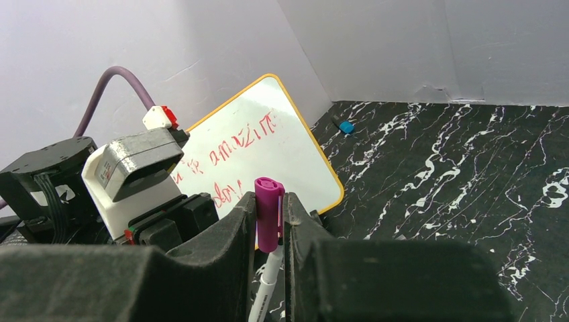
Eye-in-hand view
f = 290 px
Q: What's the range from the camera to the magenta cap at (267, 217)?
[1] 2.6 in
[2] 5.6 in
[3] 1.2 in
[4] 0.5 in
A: [2]
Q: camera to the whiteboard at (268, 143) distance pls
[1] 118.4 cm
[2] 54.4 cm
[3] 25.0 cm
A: [2]
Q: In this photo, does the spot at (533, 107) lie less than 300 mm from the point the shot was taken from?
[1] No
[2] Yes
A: [1]
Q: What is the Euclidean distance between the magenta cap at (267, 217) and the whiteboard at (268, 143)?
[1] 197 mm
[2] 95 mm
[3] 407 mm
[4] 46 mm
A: [3]
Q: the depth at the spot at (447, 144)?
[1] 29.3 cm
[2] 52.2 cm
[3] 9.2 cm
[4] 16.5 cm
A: [2]
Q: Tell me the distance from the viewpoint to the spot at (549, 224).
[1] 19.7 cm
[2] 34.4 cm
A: [2]
